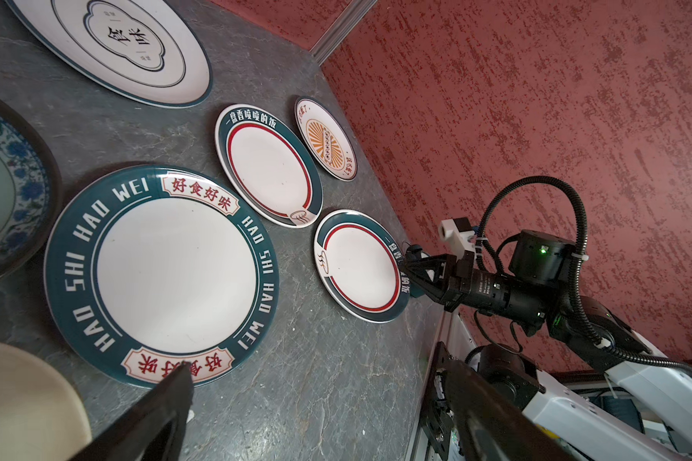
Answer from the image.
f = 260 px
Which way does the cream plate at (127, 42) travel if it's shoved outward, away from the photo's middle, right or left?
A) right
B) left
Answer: B) left
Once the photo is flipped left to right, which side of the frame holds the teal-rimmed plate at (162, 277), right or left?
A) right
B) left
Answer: A) right
